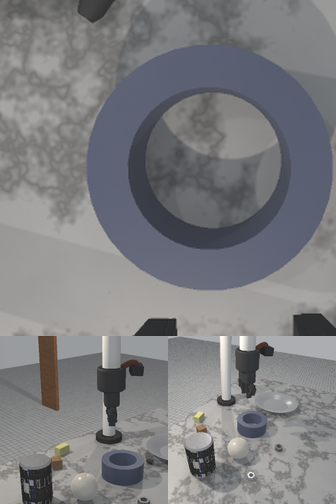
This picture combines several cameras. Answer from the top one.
<question>Estimate the distance from the camera to point (73, 259). Roughly is fine.</question>
<answer>~299mm</answer>
<question>Give the 3D distance separating point (73, 259) and point (61, 306). Roughly is fine.</question>
<answer>~28mm</answer>
<question>Distance between point (246, 170) and point (334, 33) please
Roughly is fine.</question>
<answer>~89mm</answer>
<question>In the actual world, point (52, 199) is how far from point (55, 245)? Roughly is fine.</question>
<answer>~26mm</answer>
